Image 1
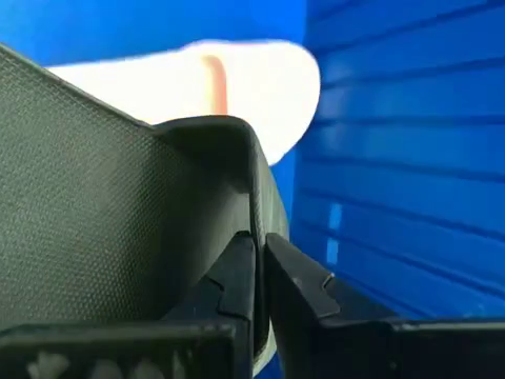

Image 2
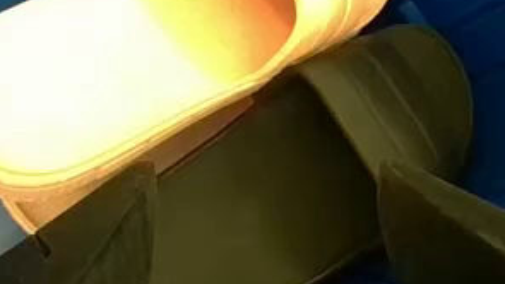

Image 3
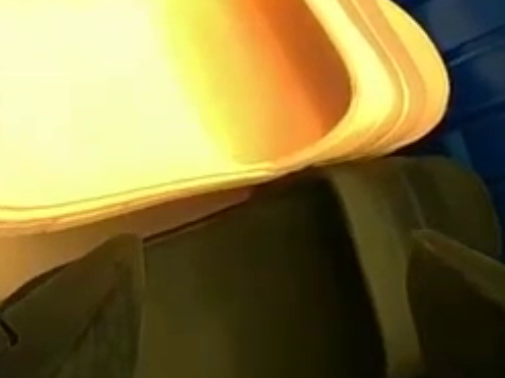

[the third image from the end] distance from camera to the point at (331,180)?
About 29.9 cm
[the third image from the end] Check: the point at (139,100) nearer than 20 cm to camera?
No
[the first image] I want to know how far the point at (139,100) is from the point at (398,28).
About 18.6 cm
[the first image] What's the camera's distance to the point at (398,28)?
About 23.9 cm
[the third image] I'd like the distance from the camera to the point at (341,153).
About 24.8 cm
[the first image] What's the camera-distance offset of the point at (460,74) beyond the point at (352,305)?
About 14.4 cm
